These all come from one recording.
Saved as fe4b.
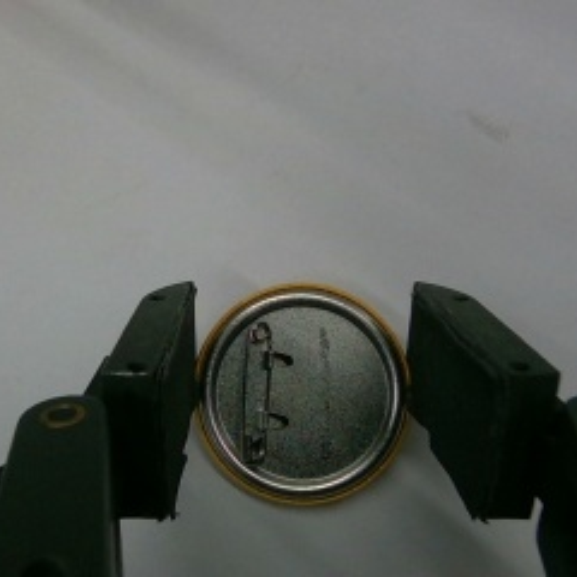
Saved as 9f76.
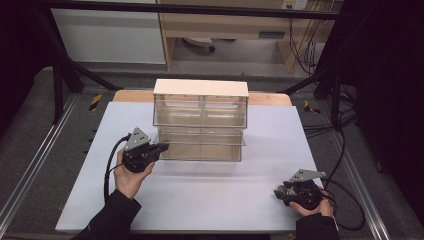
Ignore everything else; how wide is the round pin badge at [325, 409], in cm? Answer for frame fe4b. About 3.5 cm
